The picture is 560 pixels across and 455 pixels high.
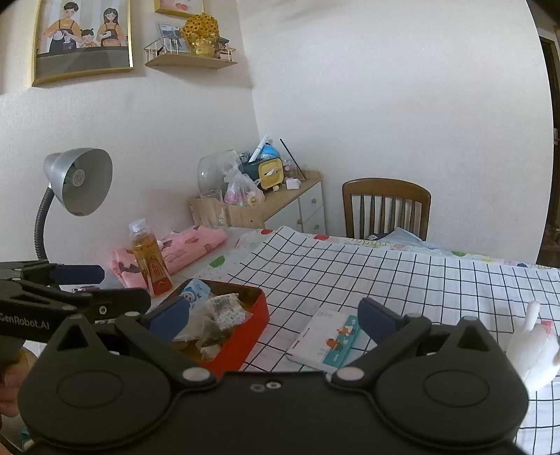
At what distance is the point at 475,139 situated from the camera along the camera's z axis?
2.823 ft

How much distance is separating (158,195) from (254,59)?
0.951 m

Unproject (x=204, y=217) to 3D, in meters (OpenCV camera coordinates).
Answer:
(-0.276, -0.085, 0.987)

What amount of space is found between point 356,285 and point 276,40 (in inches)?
51.67

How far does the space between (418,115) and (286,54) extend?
73.4 cm

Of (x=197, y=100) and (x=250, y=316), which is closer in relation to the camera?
(x=250, y=316)

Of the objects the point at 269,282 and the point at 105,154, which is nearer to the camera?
the point at 105,154

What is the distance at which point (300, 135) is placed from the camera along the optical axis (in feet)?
4.278

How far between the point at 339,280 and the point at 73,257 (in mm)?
772

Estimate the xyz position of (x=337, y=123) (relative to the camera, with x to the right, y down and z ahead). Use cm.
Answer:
(30.6, -57.2, 117.8)

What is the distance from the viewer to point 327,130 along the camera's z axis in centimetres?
122.1

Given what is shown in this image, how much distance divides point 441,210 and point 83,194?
4.550 feet

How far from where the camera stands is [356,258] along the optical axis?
611 millimetres

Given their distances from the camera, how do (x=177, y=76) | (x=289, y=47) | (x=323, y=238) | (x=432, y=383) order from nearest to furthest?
(x=432, y=383) < (x=323, y=238) < (x=177, y=76) < (x=289, y=47)

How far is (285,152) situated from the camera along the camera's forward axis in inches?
53.42

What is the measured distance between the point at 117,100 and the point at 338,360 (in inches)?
38.23

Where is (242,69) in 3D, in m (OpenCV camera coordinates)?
(-0.181, -0.933, 1.209)

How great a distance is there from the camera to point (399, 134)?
105.2 centimetres

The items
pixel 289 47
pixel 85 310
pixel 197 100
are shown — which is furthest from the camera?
pixel 289 47

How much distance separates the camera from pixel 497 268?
43.9cm

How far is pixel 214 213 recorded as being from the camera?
0.940m

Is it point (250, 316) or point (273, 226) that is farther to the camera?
point (273, 226)

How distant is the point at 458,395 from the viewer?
1.59 inches
